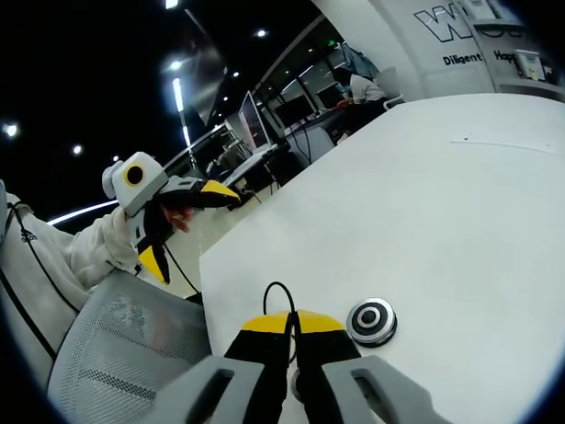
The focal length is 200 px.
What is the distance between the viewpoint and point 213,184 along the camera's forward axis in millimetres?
210

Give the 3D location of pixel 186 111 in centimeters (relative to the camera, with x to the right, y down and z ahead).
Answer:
(-208.7, -220.2, 348.1)

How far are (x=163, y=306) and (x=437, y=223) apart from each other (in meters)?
0.423

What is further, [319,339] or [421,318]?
[421,318]

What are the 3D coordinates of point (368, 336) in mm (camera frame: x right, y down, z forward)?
(66, 95, 117)

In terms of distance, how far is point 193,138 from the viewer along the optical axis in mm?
4515

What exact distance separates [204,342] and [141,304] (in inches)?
4.79

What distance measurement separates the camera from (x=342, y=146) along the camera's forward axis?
25.30 inches

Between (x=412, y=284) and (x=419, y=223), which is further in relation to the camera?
(x=419, y=223)

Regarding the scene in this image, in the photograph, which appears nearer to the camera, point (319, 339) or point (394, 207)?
point (319, 339)

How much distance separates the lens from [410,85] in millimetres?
1315

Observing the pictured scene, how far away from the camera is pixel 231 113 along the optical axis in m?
4.550

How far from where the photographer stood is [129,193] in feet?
0.615

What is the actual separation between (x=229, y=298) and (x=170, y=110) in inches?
166.63

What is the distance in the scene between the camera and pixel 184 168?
4633 millimetres

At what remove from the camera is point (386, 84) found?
1536 millimetres

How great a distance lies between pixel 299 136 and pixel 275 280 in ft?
7.273
